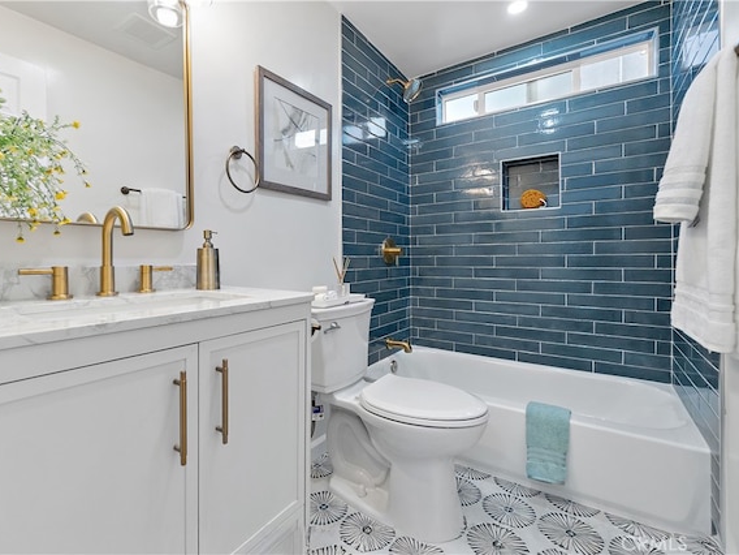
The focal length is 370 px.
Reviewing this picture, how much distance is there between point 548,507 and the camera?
5.56 feet

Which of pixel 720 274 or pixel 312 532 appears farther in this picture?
pixel 312 532

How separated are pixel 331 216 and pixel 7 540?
1789 mm

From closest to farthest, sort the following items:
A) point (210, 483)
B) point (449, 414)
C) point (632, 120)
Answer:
point (210, 483), point (449, 414), point (632, 120)

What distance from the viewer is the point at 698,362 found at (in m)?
1.63

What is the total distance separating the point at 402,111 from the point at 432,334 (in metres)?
1.75

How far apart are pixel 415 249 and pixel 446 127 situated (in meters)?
0.94

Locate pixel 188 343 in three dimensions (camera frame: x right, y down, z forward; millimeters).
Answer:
(-420, 151, 834)

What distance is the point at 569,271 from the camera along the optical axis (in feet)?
7.92

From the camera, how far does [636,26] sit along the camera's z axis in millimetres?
2240

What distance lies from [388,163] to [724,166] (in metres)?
1.90

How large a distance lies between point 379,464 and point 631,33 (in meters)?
2.82

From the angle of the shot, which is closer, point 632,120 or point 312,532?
point 312,532

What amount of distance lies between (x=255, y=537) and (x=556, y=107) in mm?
2758

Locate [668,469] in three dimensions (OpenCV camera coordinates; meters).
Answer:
(1.21, 0.78, 1.55)

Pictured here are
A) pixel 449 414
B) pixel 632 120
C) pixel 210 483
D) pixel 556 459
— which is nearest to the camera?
pixel 210 483

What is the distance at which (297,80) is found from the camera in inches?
74.4

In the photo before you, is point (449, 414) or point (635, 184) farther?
point (635, 184)

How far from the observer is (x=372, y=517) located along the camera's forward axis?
5.21 ft

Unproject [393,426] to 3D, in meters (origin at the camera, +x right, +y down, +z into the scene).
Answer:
(0.09, 0.59, 1.46)

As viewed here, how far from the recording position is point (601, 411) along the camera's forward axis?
2.25 metres

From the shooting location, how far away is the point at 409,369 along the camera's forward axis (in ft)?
8.76

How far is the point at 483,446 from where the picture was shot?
1.94 metres
